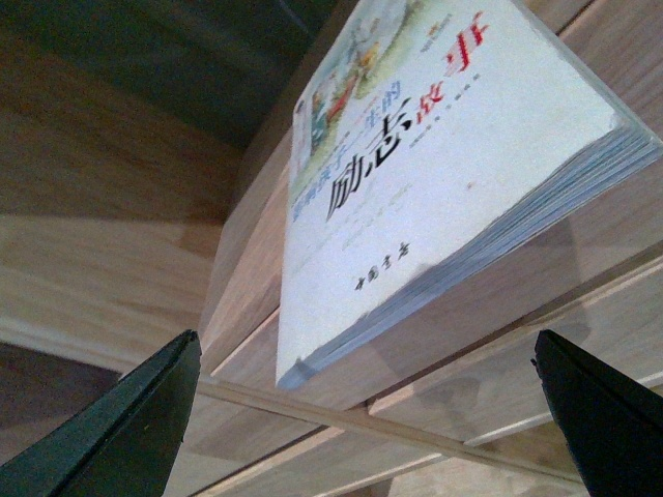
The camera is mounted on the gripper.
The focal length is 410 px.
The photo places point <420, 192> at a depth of 12.5 cm.
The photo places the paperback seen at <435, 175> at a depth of 12.1 cm.
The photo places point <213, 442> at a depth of 44.4 cm.
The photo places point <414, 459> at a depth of 49.9 cm.
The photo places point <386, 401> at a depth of 37.7 cm.
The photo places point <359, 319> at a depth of 12.9 cm.
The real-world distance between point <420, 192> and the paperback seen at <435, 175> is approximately 0.7 cm.
